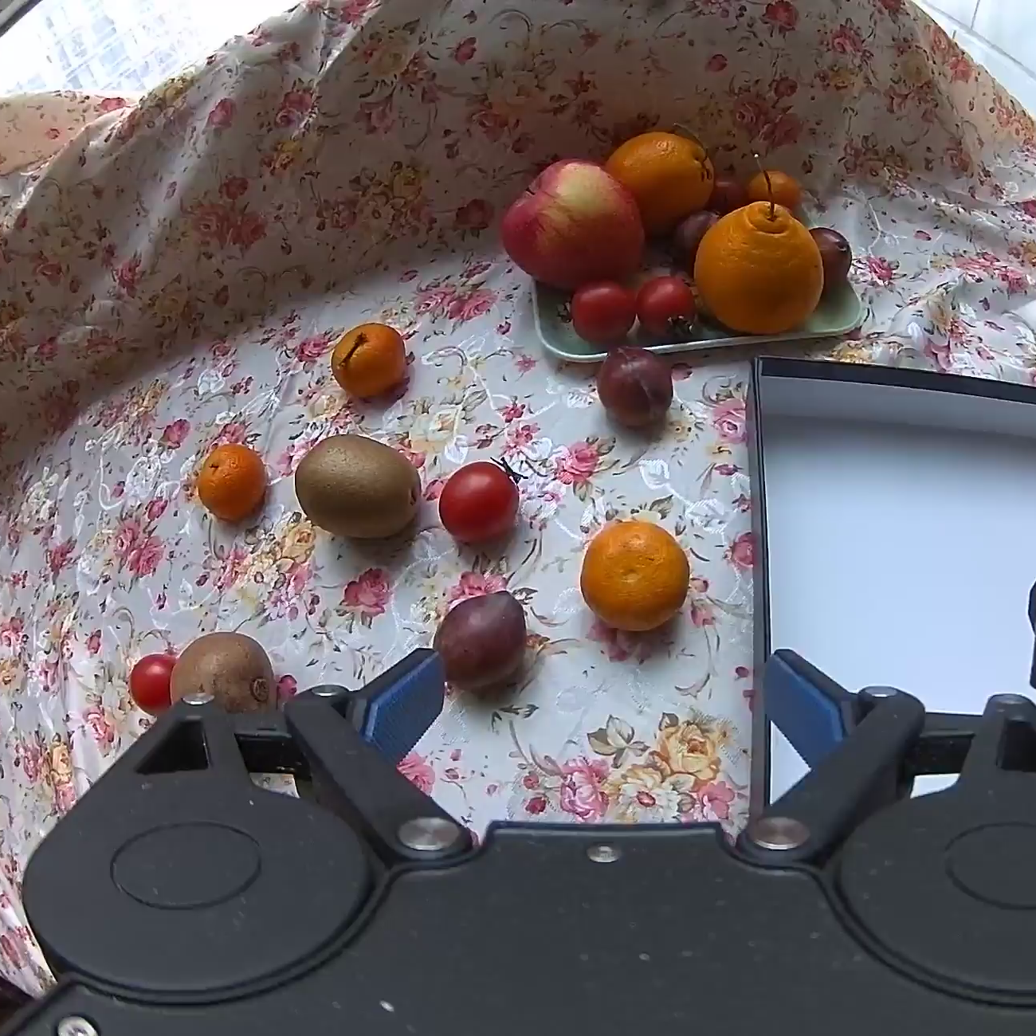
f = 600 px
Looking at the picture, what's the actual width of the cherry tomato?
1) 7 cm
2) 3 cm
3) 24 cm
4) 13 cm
2) 3 cm
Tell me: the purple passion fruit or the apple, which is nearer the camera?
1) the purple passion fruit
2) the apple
1) the purple passion fruit
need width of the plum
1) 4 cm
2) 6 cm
1) 4 cm
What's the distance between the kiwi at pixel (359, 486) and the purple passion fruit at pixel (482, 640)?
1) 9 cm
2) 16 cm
1) 9 cm
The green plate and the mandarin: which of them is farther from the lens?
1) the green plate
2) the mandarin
1) the green plate
